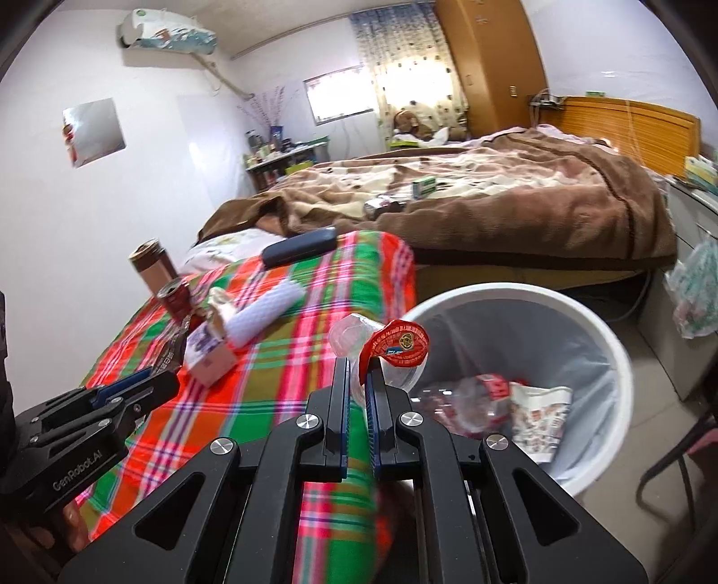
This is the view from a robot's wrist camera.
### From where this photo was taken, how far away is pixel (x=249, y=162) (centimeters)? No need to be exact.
228 centimeters

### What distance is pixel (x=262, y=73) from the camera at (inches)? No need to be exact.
80 inches

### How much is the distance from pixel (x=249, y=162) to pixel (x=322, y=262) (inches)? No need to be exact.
94 inches

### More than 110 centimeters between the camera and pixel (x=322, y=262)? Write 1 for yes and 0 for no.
0

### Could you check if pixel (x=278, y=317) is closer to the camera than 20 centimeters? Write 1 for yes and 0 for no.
0

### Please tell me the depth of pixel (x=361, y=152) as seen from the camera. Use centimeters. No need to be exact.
250 centimeters

